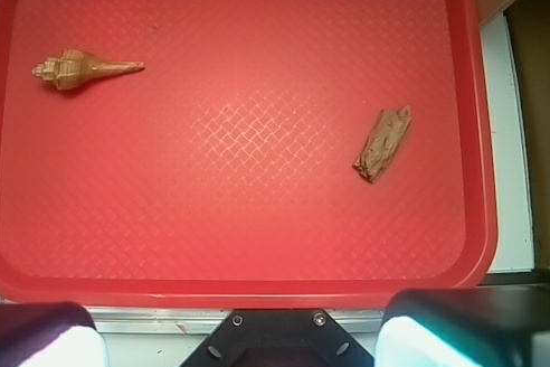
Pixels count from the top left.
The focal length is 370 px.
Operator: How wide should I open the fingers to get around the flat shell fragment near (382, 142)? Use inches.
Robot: 0.9 inches
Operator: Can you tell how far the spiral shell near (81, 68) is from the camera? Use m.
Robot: 0.290 metres
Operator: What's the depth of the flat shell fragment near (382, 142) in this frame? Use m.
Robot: 0.287 metres
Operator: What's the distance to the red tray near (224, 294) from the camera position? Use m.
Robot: 0.276 metres
